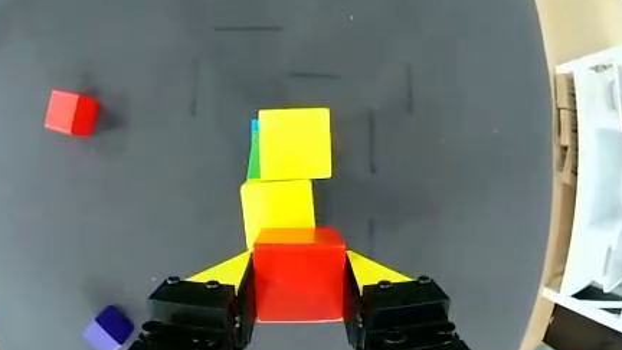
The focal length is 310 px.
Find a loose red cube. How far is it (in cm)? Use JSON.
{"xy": [72, 111], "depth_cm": 16.8}
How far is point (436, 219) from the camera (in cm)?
22.2
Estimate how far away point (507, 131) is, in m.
0.232
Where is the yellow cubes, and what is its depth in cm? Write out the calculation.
Position in the image: (294, 143)
Edges: (258, 144), (330, 144)
Size in pixels = 330 - 258 = 72 px
Physical size ≈ 3.0 cm
Distance = focal length × physical size / size in pixels = 310 × 3.0 / 72 = 12.9 cm
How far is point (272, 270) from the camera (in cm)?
9.8
